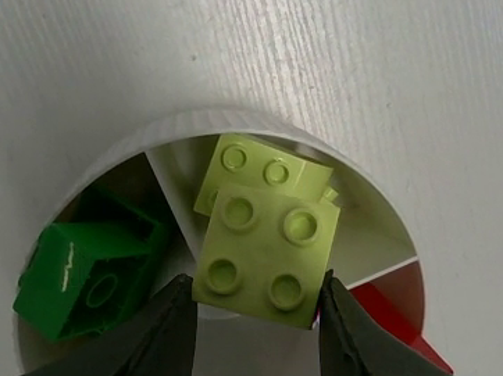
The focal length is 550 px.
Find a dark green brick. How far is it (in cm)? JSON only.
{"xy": [85, 282], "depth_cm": 16.2}
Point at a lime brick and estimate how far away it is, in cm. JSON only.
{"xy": [268, 255], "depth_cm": 13.6}
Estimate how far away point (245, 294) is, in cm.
13.5
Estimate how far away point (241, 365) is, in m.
0.201
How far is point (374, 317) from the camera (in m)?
0.213
